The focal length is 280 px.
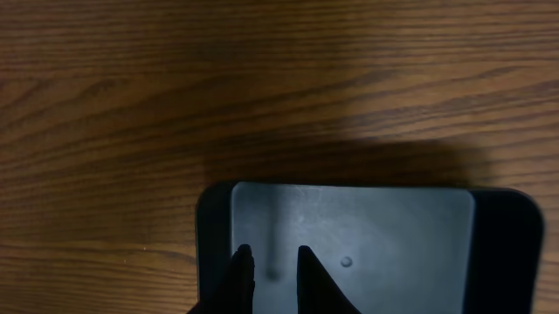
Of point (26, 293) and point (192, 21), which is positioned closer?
point (192, 21)

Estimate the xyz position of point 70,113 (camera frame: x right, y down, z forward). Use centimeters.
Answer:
(-14.9, -3.2, 20.5)

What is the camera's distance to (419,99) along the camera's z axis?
18.4 cm

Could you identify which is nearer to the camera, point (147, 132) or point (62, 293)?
point (147, 132)

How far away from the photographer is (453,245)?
18.8 centimetres

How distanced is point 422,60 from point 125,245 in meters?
0.248

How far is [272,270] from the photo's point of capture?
201 millimetres

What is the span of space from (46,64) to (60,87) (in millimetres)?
19

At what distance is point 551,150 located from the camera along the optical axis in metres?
0.183

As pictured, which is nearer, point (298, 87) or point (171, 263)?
point (298, 87)

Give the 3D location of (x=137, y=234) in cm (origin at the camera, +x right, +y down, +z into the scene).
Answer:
(-10.3, 5.7, 21.1)

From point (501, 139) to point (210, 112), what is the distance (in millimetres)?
194

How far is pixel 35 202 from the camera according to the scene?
216 millimetres

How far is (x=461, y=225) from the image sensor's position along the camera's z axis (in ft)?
0.611

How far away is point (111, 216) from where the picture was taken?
0.693ft

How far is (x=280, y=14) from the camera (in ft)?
0.606

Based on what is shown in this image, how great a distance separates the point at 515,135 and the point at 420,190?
0.071m
